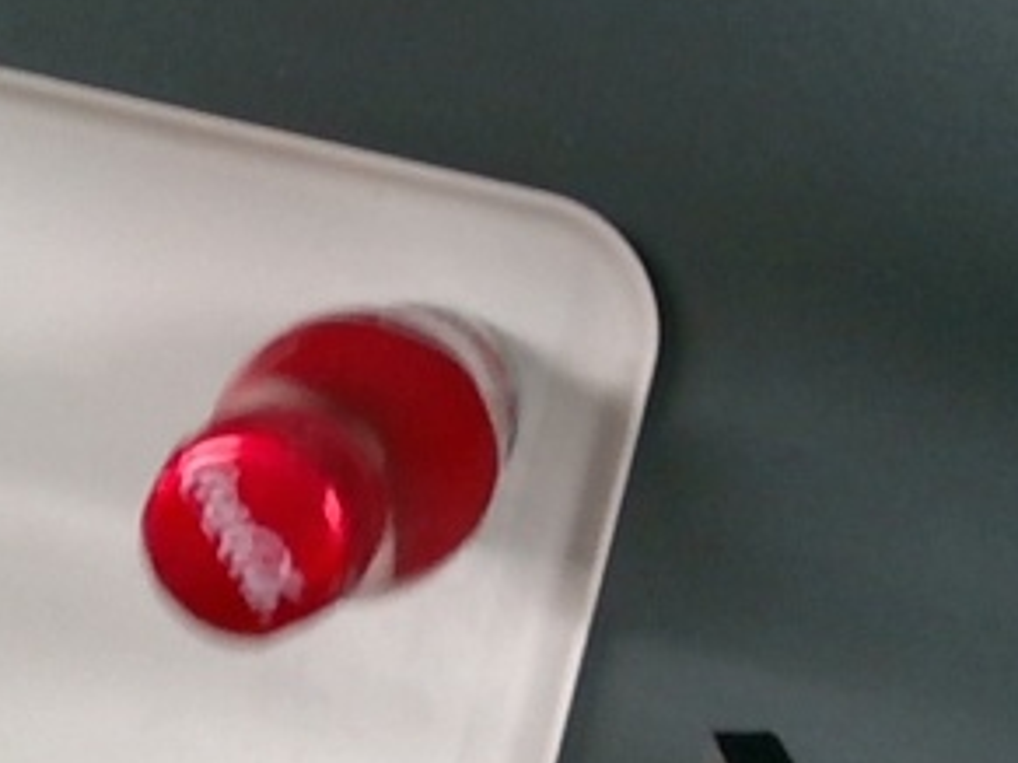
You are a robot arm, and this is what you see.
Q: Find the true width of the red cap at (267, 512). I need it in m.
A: 0.037 metres
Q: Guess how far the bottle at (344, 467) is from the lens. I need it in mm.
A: 205 millimetres
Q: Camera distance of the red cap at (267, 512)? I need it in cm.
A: 19.9 centimetres
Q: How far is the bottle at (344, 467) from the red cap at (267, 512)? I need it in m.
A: 0.014 metres
